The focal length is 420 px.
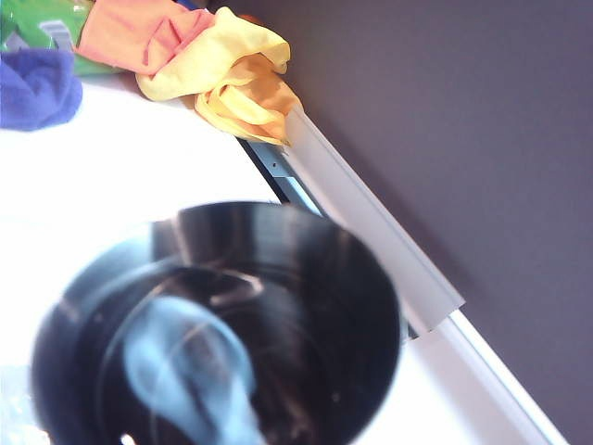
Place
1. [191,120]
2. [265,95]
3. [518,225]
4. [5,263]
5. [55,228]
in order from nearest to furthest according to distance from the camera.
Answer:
[5,263] < [55,228] < [518,225] < [191,120] < [265,95]

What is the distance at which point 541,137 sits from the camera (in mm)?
418

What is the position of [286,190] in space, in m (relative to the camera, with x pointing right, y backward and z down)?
(-0.020, -0.559, -0.041)

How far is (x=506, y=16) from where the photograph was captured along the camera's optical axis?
43.1 centimetres

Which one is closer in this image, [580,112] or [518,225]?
[580,112]

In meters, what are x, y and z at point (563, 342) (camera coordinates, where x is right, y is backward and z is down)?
(0.261, -0.421, 0.121)

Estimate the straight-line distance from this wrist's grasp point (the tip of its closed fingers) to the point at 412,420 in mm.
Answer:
345

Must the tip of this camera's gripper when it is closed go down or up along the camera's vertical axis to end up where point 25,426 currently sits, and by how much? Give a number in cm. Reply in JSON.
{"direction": "down", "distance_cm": 8.4}

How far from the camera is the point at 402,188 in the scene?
539 millimetres

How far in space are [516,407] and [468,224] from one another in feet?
0.685

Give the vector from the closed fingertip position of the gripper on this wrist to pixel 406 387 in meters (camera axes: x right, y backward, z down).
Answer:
(0.111, -0.317, 0.125)

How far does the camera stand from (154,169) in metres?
0.463

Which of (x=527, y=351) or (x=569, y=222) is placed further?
(x=527, y=351)

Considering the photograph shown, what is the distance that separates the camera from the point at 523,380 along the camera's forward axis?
1.492 feet

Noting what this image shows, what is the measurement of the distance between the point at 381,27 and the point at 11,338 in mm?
509

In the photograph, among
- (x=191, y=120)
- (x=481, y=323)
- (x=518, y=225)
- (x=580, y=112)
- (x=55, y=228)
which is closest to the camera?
(x=55, y=228)

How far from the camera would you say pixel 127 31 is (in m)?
0.530

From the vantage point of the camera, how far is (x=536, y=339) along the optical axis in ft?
1.444

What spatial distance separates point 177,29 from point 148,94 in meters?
0.102

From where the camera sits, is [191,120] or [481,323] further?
[191,120]

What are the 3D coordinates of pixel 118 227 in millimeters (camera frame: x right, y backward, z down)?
(-167, -384, 6)

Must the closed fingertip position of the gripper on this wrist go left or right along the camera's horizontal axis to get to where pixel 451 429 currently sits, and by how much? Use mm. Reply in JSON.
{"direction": "right", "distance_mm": 151}

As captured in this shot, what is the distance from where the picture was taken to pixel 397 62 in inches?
20.75

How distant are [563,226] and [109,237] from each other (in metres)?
0.425

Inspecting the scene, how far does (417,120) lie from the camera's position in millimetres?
514

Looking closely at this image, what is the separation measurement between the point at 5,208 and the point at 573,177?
0.503 metres

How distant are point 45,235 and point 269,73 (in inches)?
16.39
